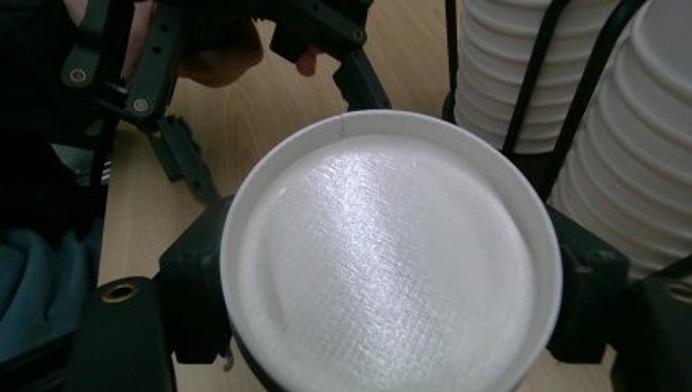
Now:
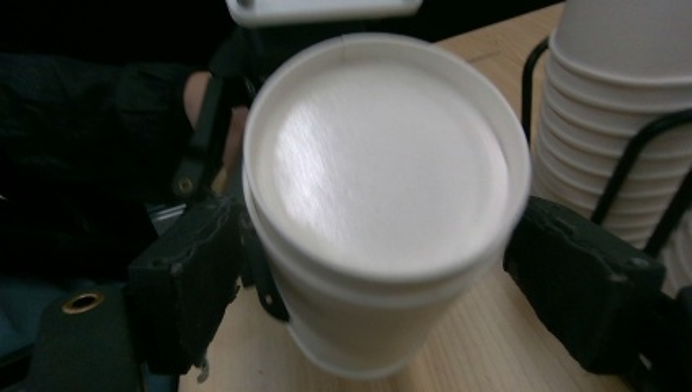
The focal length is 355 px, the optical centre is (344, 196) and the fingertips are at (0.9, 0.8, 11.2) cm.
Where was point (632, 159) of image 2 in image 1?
[545, 45]
